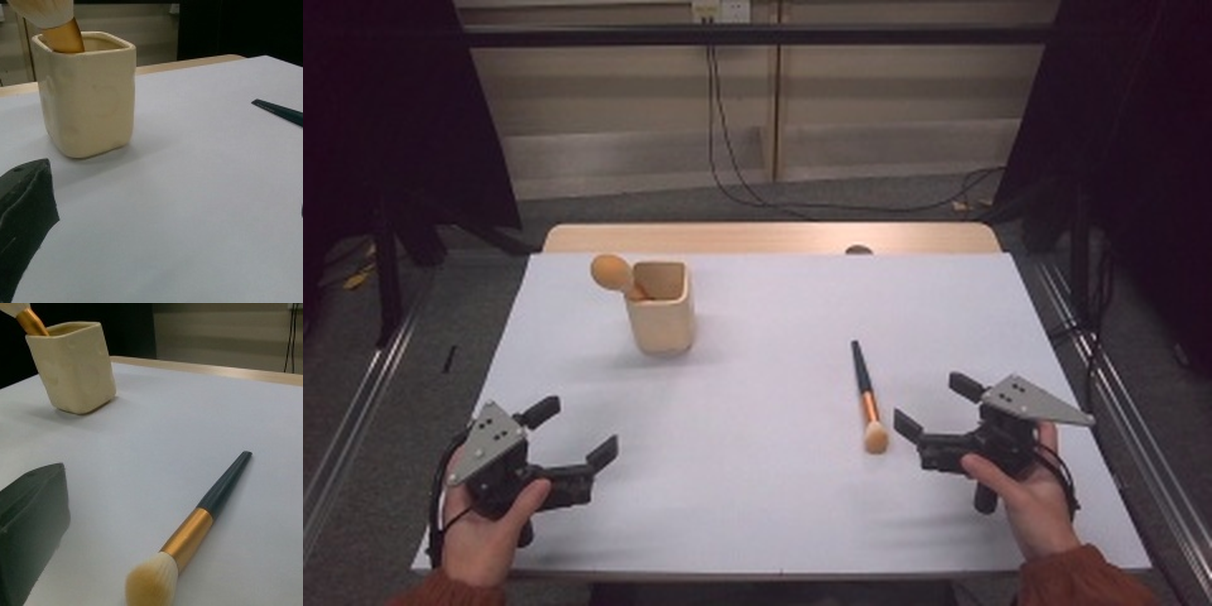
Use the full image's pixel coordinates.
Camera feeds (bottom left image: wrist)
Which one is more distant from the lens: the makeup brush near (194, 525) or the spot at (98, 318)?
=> The spot at (98, 318) lies farther out.
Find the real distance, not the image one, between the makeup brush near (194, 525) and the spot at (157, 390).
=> Best guess: 28.7 cm.
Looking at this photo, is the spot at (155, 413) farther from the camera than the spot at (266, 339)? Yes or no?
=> no
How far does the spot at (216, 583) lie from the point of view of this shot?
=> Roughly 16.7 cm.
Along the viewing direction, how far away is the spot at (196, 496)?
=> Depth: 23.0 cm.
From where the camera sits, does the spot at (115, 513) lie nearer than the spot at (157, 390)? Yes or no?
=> yes
